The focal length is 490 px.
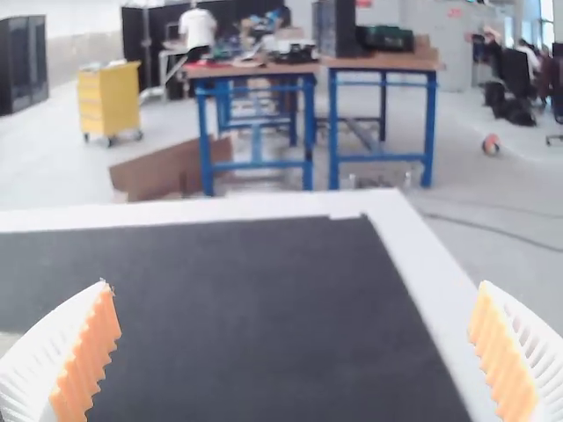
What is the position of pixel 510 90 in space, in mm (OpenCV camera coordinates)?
(3421, -2024, 6471)

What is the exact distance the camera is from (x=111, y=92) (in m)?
4.80

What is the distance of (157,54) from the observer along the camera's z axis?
7.12m

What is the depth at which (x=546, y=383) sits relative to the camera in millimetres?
85

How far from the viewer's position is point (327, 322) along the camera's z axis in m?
0.67

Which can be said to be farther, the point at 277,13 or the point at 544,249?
the point at 277,13

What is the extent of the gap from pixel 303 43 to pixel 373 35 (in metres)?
0.53

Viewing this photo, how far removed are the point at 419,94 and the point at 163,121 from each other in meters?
3.84

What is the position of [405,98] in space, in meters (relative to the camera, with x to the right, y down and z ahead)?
(1.754, -1.842, 6.851)

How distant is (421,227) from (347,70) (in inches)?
91.53

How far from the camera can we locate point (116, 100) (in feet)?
16.02

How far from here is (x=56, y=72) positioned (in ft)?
24.30

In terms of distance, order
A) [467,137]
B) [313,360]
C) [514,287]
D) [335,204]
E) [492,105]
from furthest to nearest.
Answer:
[492,105] > [467,137] > [514,287] > [335,204] > [313,360]

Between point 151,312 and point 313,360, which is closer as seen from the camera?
point 313,360

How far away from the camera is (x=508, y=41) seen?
7.30 meters

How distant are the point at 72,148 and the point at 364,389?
5.33 m

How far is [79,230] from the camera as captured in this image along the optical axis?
0.99 metres

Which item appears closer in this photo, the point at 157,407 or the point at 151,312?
the point at 157,407

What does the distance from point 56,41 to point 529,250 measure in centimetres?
804.3

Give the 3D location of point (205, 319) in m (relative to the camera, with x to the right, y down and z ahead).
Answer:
(-0.119, 0.142, 0.682)

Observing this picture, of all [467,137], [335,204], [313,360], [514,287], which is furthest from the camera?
[467,137]

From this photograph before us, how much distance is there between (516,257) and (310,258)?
2.27 meters

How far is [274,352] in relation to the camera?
1.998 ft
